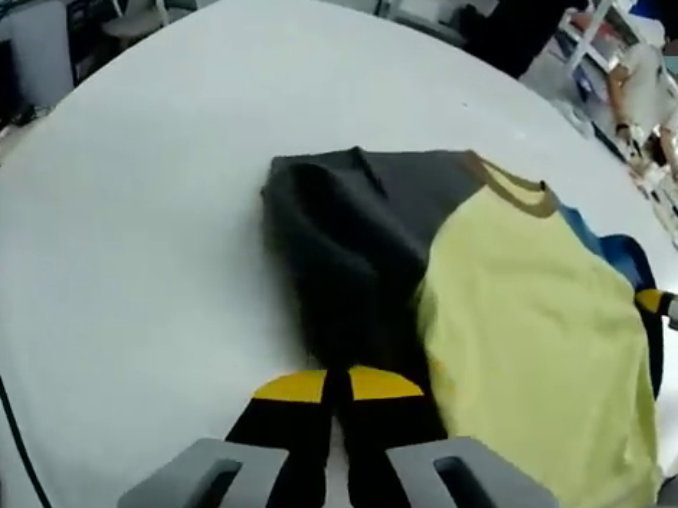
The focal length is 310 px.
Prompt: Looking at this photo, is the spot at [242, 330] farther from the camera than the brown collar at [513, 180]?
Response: No.

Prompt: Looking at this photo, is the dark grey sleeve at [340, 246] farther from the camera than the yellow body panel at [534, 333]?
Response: No.

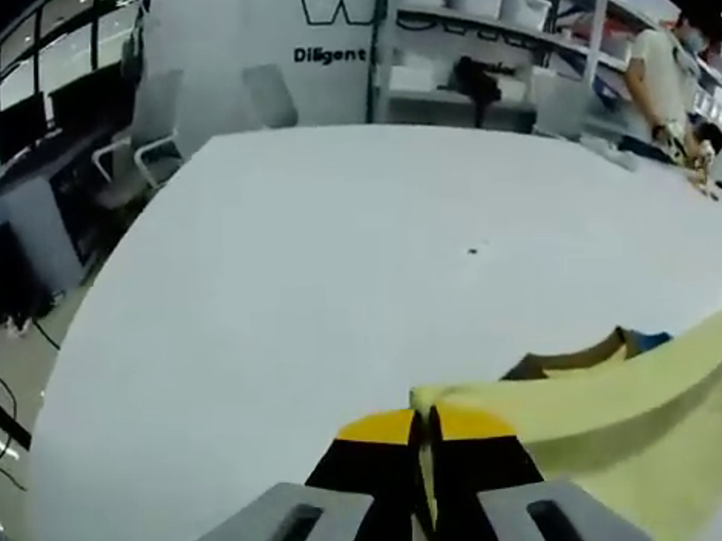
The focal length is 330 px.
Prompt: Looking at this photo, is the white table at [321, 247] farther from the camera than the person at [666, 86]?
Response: No.

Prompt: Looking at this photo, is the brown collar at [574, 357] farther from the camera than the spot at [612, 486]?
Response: Yes.

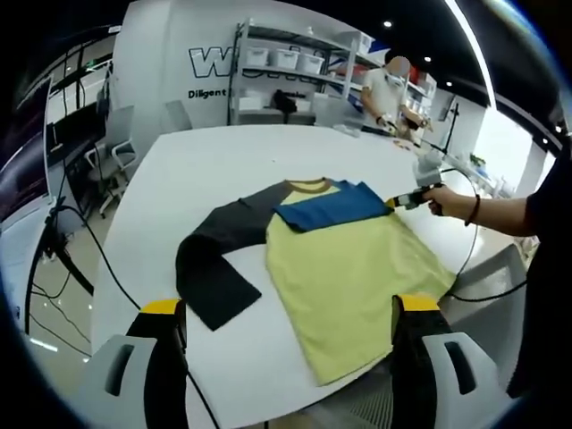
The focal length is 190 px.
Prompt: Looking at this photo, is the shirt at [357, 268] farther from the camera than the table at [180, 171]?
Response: No.

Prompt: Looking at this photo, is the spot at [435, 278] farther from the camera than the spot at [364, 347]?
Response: Yes.

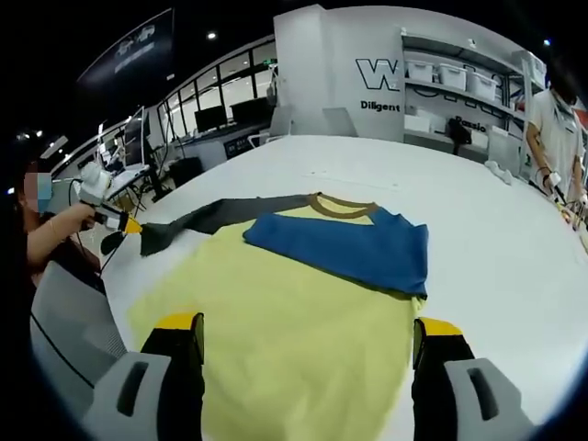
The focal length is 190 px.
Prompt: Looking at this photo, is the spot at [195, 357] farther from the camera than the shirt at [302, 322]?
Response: No.

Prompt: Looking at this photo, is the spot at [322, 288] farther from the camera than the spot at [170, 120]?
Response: No.

